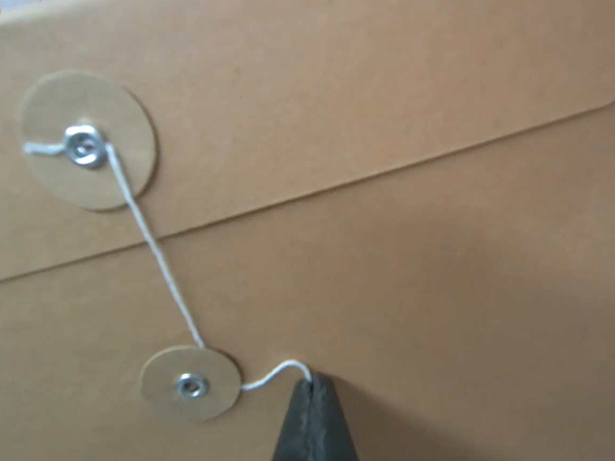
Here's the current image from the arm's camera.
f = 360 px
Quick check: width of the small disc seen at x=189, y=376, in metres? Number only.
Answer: 0.024
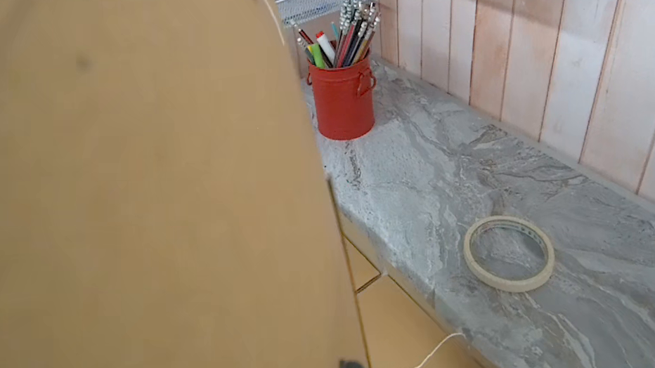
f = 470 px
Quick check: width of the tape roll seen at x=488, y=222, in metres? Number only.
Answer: 0.094
